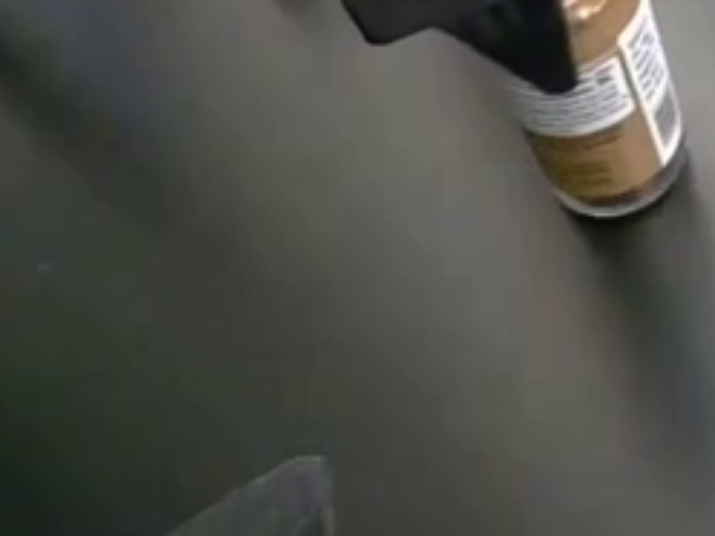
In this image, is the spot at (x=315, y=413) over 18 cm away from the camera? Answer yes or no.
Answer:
yes
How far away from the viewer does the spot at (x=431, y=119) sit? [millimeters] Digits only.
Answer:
443
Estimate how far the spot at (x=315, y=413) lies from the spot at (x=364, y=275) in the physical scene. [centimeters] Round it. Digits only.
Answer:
7
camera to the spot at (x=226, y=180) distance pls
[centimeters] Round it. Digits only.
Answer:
48
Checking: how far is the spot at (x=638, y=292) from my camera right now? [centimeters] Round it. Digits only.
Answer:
35
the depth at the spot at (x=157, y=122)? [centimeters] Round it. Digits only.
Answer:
53
